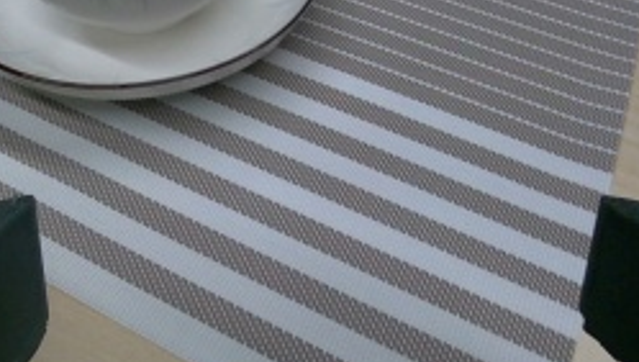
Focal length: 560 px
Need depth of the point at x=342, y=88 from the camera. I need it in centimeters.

Roughly 26.4 centimeters from the viewpoint.

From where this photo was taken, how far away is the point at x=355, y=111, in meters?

Around 0.256 meters.

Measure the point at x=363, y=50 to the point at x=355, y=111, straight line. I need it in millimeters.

They're about 41 millimeters apart.

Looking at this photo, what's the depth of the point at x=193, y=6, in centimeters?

I'd say 23.3 centimeters.

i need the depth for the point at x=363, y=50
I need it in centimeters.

About 27.9 centimeters.

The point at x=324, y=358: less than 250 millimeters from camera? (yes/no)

yes

